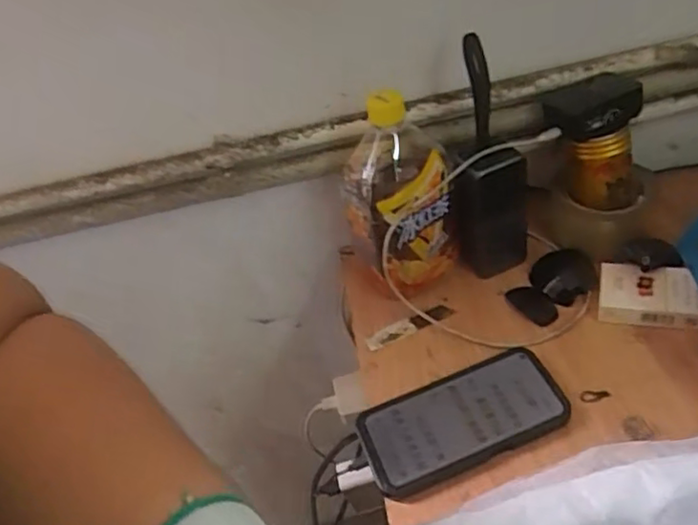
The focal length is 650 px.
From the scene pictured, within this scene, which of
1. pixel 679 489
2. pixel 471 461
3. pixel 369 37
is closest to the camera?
pixel 679 489

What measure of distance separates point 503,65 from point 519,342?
32.4cm

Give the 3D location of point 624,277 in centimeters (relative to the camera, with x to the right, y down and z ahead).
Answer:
(25.6, 1.4, 58.6)

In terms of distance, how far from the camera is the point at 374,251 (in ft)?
1.94

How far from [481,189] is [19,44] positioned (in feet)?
1.33

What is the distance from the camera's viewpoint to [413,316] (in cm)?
62.6

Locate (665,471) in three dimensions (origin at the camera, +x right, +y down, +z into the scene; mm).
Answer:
(176, 116, 348)

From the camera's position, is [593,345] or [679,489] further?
[593,345]

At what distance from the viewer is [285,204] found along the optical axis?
0.66 metres

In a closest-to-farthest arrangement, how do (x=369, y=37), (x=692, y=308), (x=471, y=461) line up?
(x=471, y=461), (x=692, y=308), (x=369, y=37)

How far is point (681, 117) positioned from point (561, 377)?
0.33 metres

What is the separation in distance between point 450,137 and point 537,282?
16.9cm

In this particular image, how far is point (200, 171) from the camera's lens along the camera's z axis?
2.060 feet

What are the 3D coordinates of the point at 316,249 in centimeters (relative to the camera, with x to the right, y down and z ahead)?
(-3.4, -1.4, 72.3)

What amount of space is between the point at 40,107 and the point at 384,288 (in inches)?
13.84

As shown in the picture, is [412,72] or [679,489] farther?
[412,72]

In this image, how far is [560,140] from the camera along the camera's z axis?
0.60 metres

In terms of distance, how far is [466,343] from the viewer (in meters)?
0.59

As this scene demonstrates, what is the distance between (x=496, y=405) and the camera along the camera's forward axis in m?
0.53

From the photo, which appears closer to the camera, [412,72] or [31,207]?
[31,207]

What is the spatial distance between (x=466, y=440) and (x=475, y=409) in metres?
0.03

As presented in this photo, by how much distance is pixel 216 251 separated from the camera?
0.72 meters

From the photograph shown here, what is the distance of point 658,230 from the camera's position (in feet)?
2.04
